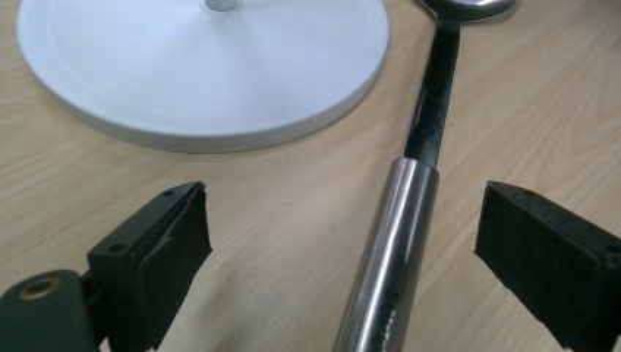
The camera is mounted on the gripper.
the camera and the shiny handle @ <394, 242> more than 20 centimetres apart? Reply YES or NO.
NO.
how far away is the spot at <371, 324> from the shiny handle @ <394, 242>
Give it in cm. Roughly is fine. Don't use digits.
Three centimetres.
Is the spot at <371, 324> out past 20 centimetres from the camera? Reply YES or NO.
NO.
From the camera's point of view, is the spot at <16, 99> or the spot at <472, 275> farther away?
The spot at <16, 99>.
Which of these is closer to the viewer: the spot at <0, 197> or the spot at <393, 113>?
The spot at <0, 197>.
Less than 7.9 centimetres from the camera: is that where the spot at <283, 53> is? Reply YES or NO.
NO.
